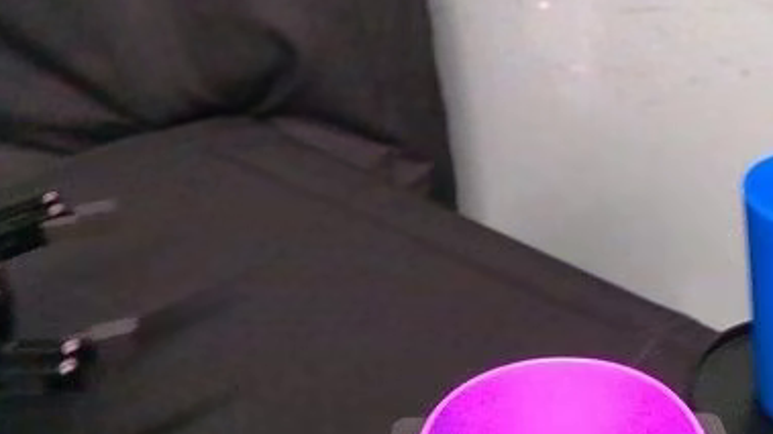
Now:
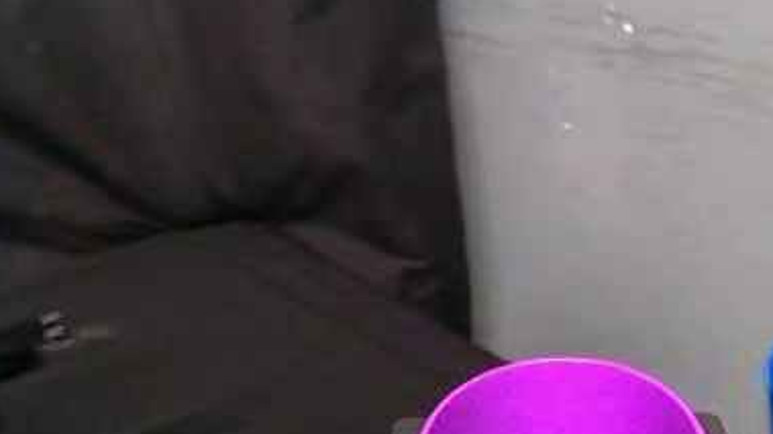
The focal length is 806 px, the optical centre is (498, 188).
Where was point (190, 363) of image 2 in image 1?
[187, 248]
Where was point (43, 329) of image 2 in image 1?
[46, 206]
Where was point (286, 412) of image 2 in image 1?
[285, 286]
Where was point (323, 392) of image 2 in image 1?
[319, 266]
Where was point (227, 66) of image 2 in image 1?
out of view
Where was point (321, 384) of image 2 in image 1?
[316, 259]
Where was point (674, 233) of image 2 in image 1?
[652, 106]
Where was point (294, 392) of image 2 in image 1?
[291, 268]
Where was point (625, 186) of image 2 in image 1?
[603, 62]
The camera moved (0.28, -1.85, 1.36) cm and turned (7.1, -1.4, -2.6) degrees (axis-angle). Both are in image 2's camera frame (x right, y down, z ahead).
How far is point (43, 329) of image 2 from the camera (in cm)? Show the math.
Same point in image 1: (46, 206)
Lens distortion: small
With the camera's turn undone = (46, 206) rotated by (-7.1, 1.4, 2.6) degrees = (65, 286)
Parallax in y = 286 - 329 = -43 px
Pixels from centre = 286 - 188 = 98 px
Depth = (focal length × move down - pixels from centre × move ahead) / parallax = (806 × (-1.85) - 98 × 1.36) / (-43) = (-1491.1 - 133.28) / (-43) = -1624.38 / (-43) = 37.8 cm
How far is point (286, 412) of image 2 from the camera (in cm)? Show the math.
Same point in image 1: (285, 286)
Lens distortion: small
With the camera's turn undone = (285, 286) rotated by (-7.1, 1.4, 2.6) degrees = (295, 379)
Parallax in y = 379 - 412 = -33 px
Pixels from centre = 379 - 188 = 191 px
Depth = (focal length × move down - pixels from centre × move ahead) / parallax = (806 × (-1.85) - 191 × 1.36) / (-33) = (-1491.1 - 259.76) / (-33) = -1750.86 / (-33) = 53.1 cm
